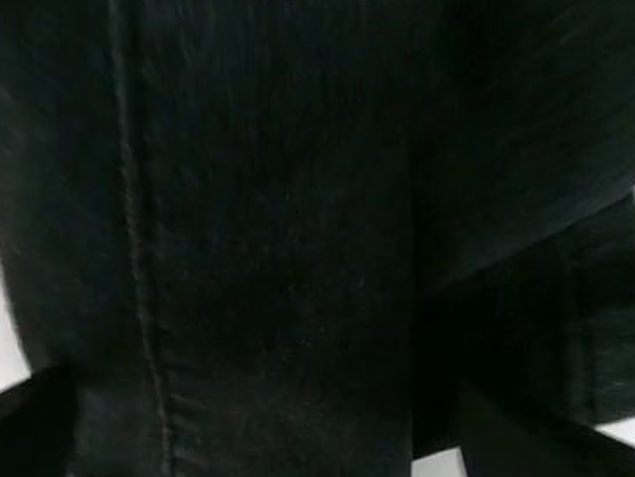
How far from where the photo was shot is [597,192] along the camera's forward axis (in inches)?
4.67

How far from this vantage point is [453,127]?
0.373 feet

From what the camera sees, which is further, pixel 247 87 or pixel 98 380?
pixel 98 380

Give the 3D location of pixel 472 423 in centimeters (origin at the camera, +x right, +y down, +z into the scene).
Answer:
(3.0, 3.7, 13.2)

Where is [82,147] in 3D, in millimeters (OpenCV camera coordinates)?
(-39, -15, 114)

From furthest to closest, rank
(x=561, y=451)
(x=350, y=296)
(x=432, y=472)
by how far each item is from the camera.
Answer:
(x=432, y=472) > (x=350, y=296) > (x=561, y=451)

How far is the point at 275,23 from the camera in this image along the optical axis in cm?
10.0

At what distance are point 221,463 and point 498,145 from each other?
86mm

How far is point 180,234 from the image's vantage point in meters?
0.117

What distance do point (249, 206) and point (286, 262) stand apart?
12mm

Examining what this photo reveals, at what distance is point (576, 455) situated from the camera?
9.1 cm

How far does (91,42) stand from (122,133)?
0.046 ft

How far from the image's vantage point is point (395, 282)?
12.3cm

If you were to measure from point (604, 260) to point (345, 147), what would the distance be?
0.055 metres

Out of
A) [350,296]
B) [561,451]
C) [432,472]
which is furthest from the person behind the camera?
[432,472]

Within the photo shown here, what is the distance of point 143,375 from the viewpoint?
134 millimetres

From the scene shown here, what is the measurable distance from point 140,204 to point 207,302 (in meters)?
0.022

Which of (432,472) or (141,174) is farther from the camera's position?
(432,472)

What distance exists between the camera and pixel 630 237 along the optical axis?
0.418ft

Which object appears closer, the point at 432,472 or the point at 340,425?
the point at 340,425

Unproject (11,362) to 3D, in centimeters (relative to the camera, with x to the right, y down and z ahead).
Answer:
(-10.1, 4.1, 21.6)

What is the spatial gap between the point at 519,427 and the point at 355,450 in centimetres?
4.3

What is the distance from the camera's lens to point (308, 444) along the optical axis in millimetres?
138
